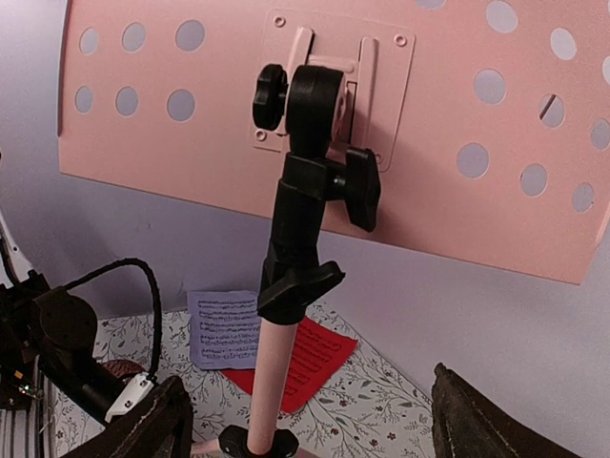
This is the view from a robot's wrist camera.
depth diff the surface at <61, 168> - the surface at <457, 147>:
4 cm
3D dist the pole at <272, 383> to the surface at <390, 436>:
48 cm
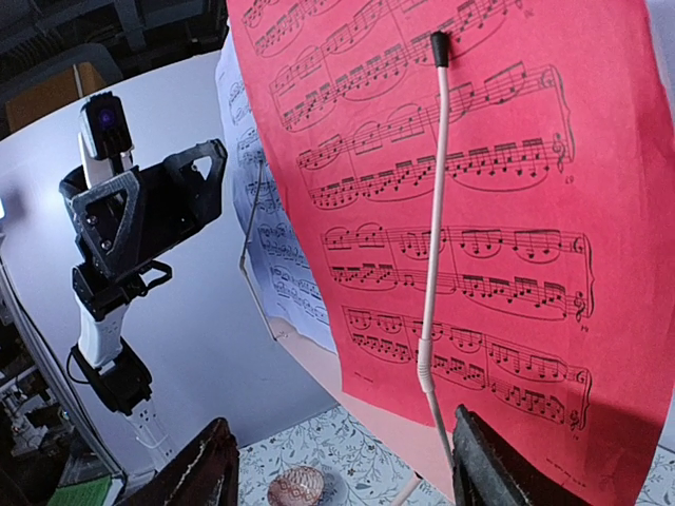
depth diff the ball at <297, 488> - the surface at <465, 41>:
52 cm
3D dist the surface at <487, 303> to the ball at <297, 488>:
69 cm
